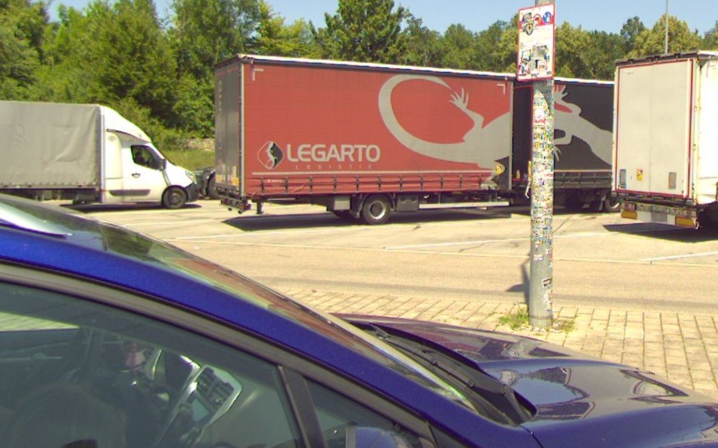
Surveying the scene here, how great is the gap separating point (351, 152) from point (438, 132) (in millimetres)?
2560

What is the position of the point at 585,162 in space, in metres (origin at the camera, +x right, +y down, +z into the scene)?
(6.88, -1.78, 21.69)

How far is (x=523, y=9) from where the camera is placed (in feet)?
20.7

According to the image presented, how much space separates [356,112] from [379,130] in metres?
0.77

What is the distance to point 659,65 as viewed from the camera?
15634 millimetres

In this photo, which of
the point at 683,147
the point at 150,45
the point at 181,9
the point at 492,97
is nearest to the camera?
the point at 683,147

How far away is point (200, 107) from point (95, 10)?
8.74 metres

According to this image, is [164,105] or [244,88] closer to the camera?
[244,88]

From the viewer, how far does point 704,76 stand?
49.2 ft

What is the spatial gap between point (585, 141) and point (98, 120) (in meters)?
14.8

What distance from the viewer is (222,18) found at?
136ft

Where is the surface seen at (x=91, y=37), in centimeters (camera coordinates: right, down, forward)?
(-1348, -918, 3896)

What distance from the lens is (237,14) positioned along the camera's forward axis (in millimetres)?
41732

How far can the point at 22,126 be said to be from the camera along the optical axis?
22402mm

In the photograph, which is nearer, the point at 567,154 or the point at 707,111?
the point at 707,111

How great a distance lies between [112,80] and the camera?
3821 cm

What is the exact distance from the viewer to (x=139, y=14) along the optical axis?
39.3 meters

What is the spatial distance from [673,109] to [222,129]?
10623 millimetres

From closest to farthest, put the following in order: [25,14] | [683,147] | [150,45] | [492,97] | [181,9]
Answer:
[683,147] → [492,97] → [150,45] → [181,9] → [25,14]

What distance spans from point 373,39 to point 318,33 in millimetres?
3554

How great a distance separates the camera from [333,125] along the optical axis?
731 inches

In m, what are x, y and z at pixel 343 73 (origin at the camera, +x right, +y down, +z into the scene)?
(-0.35, -3.63, 18.56)
